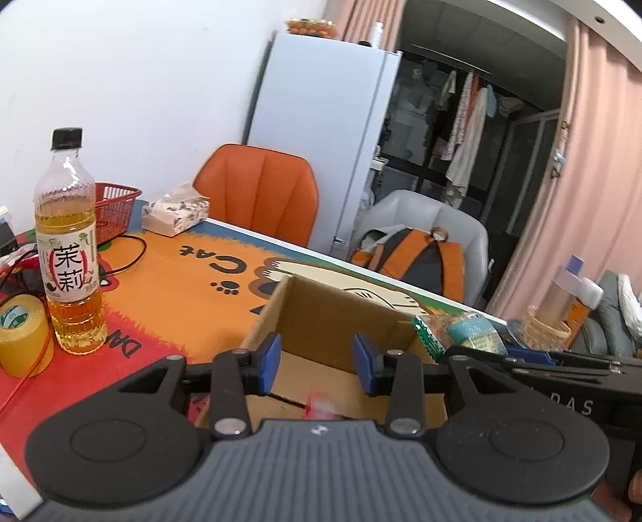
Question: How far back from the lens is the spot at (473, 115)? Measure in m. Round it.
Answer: Roughly 2.09 metres

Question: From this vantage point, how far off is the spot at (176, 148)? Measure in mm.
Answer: Roughly 818 millimetres

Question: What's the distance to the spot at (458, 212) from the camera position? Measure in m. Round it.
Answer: Roughly 0.97 metres

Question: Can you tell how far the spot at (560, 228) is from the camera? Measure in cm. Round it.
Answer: Roughly 133 centimetres

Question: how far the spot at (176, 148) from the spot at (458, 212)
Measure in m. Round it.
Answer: Roughly 0.98 metres

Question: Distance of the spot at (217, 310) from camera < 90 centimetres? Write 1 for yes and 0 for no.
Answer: 1

